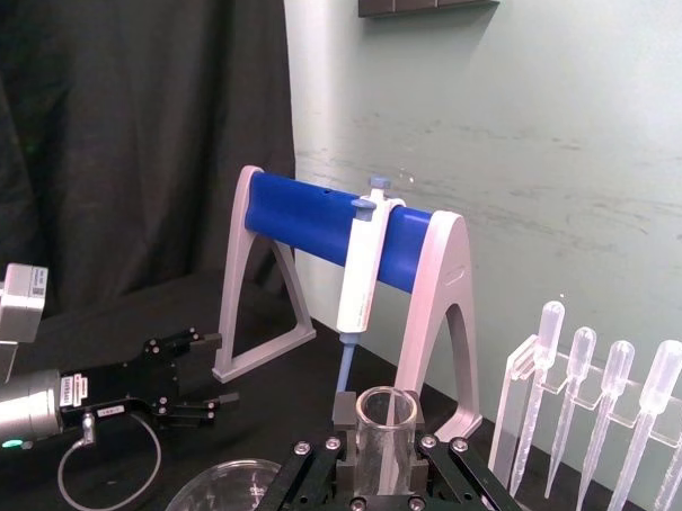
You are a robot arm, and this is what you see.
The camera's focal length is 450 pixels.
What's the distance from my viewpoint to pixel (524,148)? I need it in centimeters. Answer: 69.8
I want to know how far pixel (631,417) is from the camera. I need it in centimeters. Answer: 27.8
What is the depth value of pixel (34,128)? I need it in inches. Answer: 27.3
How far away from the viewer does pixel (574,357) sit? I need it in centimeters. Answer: 30.2
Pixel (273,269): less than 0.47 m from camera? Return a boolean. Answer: false
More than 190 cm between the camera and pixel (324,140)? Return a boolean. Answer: false
